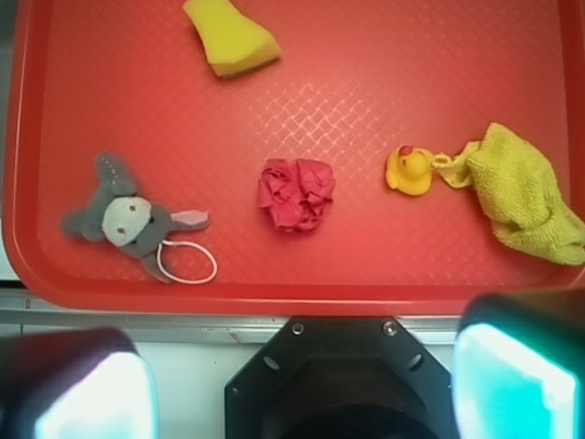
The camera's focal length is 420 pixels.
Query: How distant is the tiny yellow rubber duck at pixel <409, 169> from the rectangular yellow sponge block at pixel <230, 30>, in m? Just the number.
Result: 0.16
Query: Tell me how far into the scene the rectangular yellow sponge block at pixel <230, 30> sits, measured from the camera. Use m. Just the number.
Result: 0.28
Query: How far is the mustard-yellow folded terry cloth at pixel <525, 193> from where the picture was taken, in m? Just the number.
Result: 0.27
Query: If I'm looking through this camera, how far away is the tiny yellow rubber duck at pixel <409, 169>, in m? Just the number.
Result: 0.28
